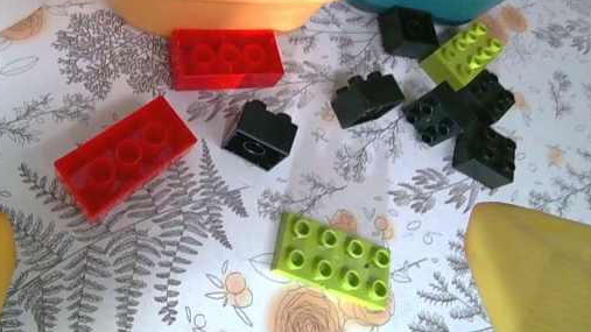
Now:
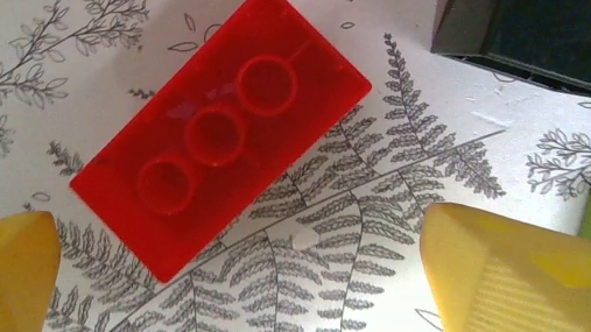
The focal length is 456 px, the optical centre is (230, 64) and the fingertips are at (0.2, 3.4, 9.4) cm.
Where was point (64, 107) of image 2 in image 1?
[36, 146]
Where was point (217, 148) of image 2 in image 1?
[129, 158]
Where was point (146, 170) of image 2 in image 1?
[93, 162]
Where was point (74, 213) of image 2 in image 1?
[23, 205]
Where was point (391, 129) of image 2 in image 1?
[201, 180]
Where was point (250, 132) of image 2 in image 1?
[144, 153]
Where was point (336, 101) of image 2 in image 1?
[182, 144]
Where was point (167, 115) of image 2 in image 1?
[107, 140]
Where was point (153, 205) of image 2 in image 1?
[94, 179]
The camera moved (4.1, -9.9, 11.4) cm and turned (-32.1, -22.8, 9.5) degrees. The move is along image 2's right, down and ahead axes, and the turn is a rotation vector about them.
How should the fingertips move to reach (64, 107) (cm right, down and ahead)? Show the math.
In image 1: (36, 146)
Lens distortion: small
Without the rotation = (36, 146) rotated by (32.1, 22.8, -9.5) degrees = (221, -102)
Disparity in y = -102 − 107 = -209 px
Pixels from centre = -102 − 64 = -166 px
Depth = (focal length × move down − pixels from centre × move ahead) ÷ disparity = (456 × (-9.9) − (-166) × 11.4) ÷ (-209) = (-4514.4 − (-1892.4)) ÷ (-209) = -2622 ÷ (-209) = 12.5 cm
Right of the camera = (x − centre x) × depth ÷ focal length = (64 − 230) × 12.5 ÷ 456 = -4.6 cm
Down from the camera = (y − centre y) × depth ÷ focal length = (107 − 64) × 12.5 ÷ 456 = 1.2 cm
From the fingertips = (right, down, depth) − fingertips = (-4.6, 1.2, 12.5) − (0.2, 3.4, 9.4) = (-4.8, -2.2, 3.1) cm
If I closed now, would that point be between the fingertips? no
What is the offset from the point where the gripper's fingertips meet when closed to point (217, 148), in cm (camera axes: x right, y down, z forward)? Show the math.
In image 1: (129, 158)
Lens distortion: small
Without the rotation = (129, 158) rotated by (32.1, 22.8, -9.5) degrees = (312, -108)
Disparity in y = -108 − 148 = -256 px
Pixels from centre = -108 − 64 = -172 px
Depth = (focal length × move down − pixels from centre × move ahead) ÷ disparity = (456 × (-9.9) − (-172) × 11.4) ÷ (-256) = (-4514.4 − (-1960.8)) ÷ (-256) = -2553.6 ÷ (-256) = 10.0 cm
Right of the camera = (x − centre x) × depth ÷ focal length = (217 − 230) × 10.0 ÷ 456 = -0.3 cm
Down from the camera = (y − centre y) × depth ÷ focal length = (148 − 64) × 10.0 ÷ 456 = 1.8 cm
From the fingertips = (right, down, depth) − fingertips = (-0.3, 1.8, 10.0) − (0.2, 3.4, 9.4) = (-0.5, -1.6, 0.6) cm
If I closed now, would that point be between the fingertips? maybe
